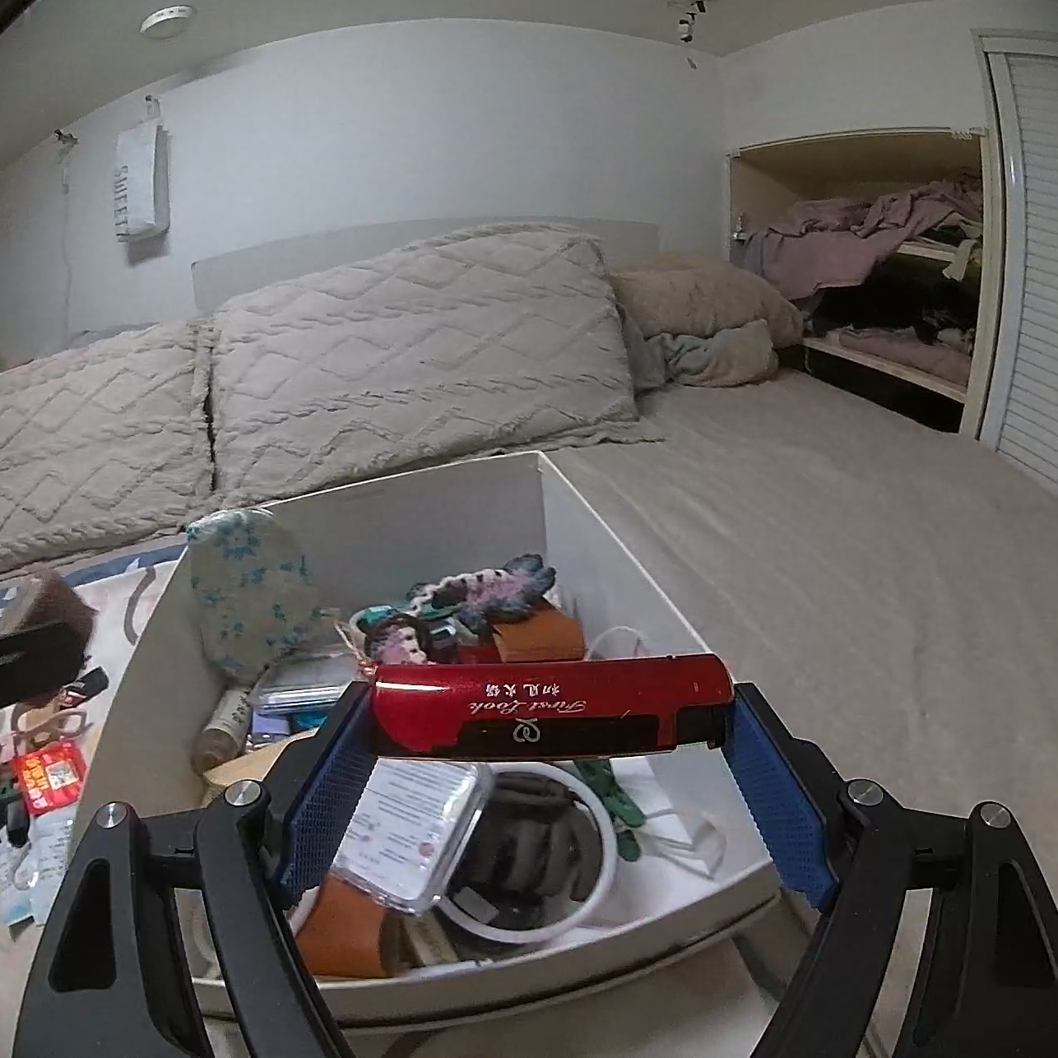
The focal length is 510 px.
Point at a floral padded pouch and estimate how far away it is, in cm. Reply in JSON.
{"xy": [248, 606], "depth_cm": 28.3}
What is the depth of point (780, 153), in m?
0.910
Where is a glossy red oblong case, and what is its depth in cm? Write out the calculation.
Position in the image: (549, 707)
Edge pixels: (550, 663), (553, 759)
Span in pixels = √((553 − 550)² + (759 − 663)²) = 96 px
Real span ≈ 2.1 cm
Depth = focal length × real span / span in pixels = 510 × 2.1 / 96 = 11.2 cm
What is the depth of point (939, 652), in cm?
32.3
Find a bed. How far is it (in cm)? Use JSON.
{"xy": [919, 582], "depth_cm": 40.2}
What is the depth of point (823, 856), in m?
0.061
